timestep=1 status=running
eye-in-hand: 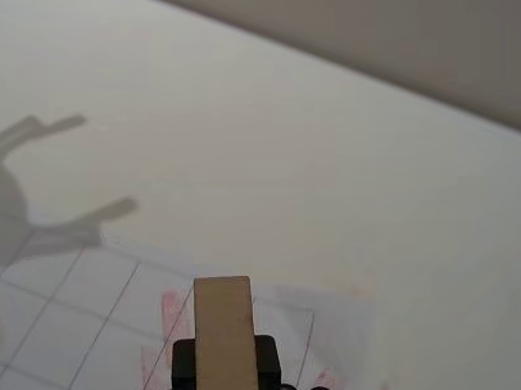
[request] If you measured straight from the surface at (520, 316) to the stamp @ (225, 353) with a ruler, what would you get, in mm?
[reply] 196 mm
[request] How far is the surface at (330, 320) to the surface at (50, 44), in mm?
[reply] 274 mm
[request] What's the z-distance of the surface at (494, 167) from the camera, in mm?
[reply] 345 mm
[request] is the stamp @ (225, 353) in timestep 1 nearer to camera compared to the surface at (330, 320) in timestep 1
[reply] yes
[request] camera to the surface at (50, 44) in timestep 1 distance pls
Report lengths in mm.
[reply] 358 mm
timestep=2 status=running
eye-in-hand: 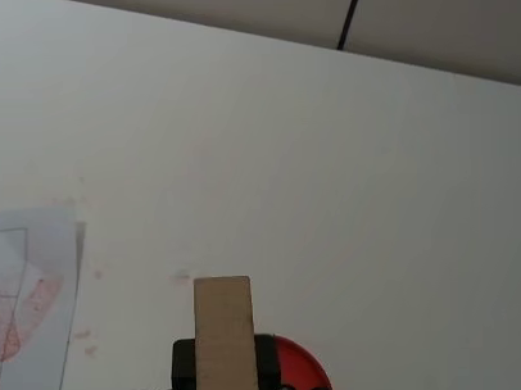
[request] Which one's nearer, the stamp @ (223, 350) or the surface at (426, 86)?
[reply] the stamp @ (223, 350)
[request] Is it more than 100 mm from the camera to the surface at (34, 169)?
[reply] yes
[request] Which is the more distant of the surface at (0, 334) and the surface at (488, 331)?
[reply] the surface at (488, 331)
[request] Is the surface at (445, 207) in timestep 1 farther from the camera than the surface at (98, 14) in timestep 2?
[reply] no
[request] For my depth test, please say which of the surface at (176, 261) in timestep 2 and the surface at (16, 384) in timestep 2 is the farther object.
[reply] the surface at (176, 261) in timestep 2
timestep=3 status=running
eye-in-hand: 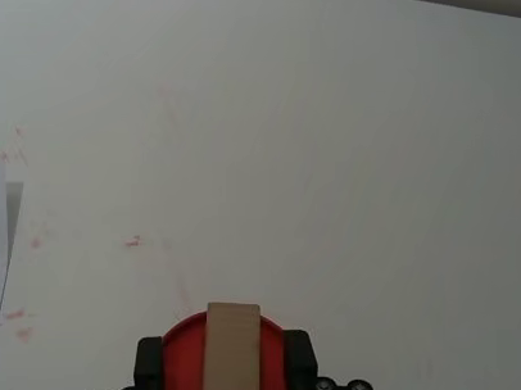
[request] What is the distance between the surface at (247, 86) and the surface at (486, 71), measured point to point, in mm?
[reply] 156 mm
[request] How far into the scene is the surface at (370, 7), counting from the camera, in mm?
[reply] 352 mm
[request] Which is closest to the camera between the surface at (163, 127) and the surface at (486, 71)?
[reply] the surface at (163, 127)
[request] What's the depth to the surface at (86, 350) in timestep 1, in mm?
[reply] 234 mm
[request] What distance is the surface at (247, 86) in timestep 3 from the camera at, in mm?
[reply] 294 mm
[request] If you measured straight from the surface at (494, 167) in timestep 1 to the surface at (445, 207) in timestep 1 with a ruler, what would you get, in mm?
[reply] 56 mm
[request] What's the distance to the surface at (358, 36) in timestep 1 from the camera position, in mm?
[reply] 411 mm
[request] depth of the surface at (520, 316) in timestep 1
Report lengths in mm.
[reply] 277 mm
